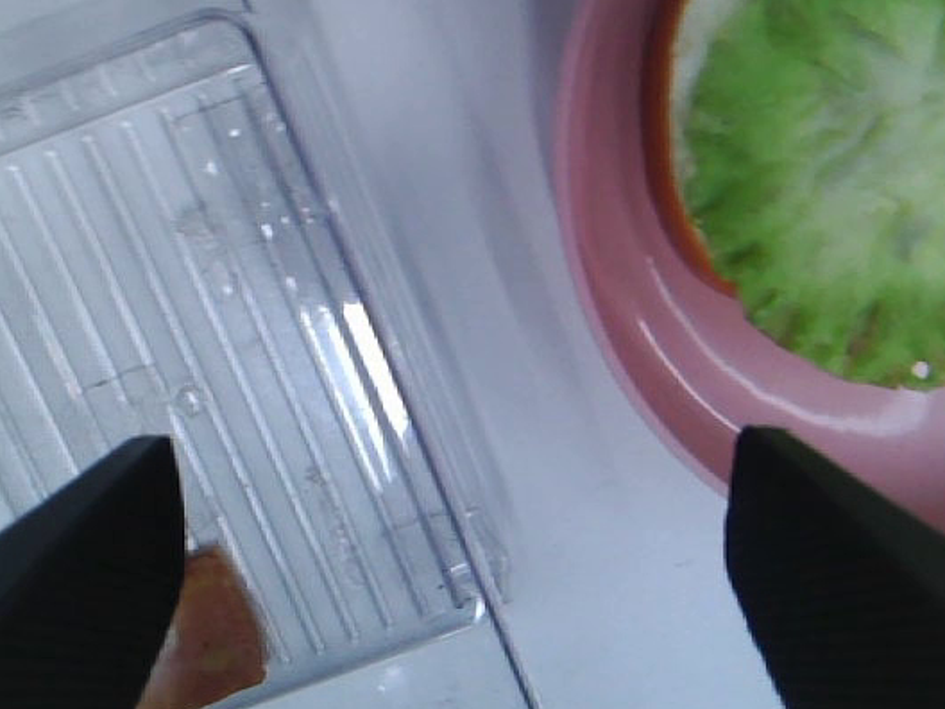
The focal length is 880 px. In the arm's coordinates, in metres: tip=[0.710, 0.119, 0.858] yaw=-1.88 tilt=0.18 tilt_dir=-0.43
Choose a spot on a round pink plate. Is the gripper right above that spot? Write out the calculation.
Round pink plate: pixel (944, 452)
Where the gripper would land: (434, 289)
Gap right in the image ≈ 0.143 m
Gap up in the image ≈ -0.041 m
Image right, in the arm's axes = (cos(yaw), sin(yaw)) = (cos(-1.88), sin(-1.88)) = (-0.304, -0.953)
Image up, in the arm's axes = (-sin(yaw), cos(yaw)) = (0.953, -0.304)
Move = gap right × image right + gap up × image up = 0.143 × (-0.304, -0.953) + (-0.041) × (0.953, -0.304) = (-0.083, -0.124) m
Goal = tip + move = (0.710, 0.119) + (-0.083, -0.124) = (0.627, -0.005) m
Distance to move = √((-0.083)² + (-0.124)²) = 0.149 m
Lined up (within 0.02 m)? 0.149 ≥ 0.02, so no
